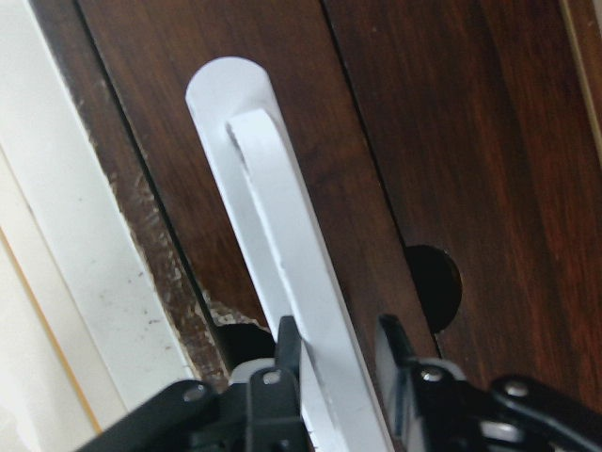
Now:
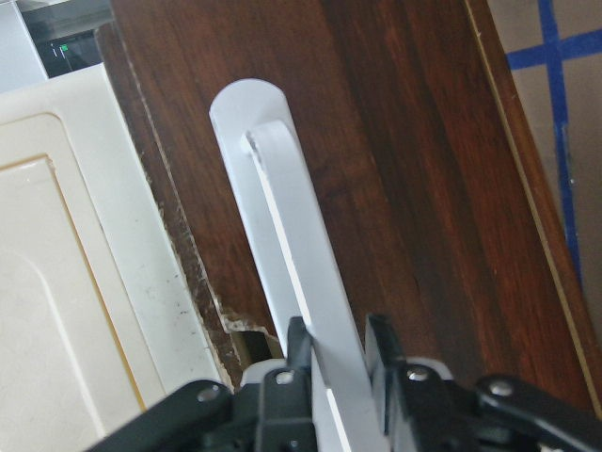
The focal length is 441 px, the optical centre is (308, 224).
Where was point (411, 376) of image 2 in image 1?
on the gripper
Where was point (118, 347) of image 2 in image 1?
[67, 369]
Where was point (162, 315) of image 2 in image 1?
[123, 327]
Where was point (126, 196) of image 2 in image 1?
[63, 165]
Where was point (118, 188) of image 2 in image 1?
[51, 155]
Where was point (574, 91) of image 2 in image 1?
out of view
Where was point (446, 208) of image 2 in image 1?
[499, 175]
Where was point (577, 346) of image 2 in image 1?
out of view
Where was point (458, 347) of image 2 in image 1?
[507, 352]
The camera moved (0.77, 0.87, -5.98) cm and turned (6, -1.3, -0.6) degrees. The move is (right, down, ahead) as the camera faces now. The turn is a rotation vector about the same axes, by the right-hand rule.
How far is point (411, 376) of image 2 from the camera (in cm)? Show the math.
In image 1: it moves with the camera, so can't triangulate
Depth by eye: about 10.8 cm
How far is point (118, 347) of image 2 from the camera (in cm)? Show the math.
In image 1: (67, 369)
Lens distortion: small
Corrected for the turn = (67, 369) rotated by (-6, 1.3, 0.6) degrees = (69, 417)
Disparity in y = 417 - 347 = 70 px
Pixels from centre = 417 - 224 = 193 px
Depth = (focal length * move down - pixels from centre * move ahead) / disparity = (441 * 0.87 - 193 * (-5.98)) / 70 = (383.67 - (-1154.14)) / 70 = 1537.81 / 70 = 22.0 cm
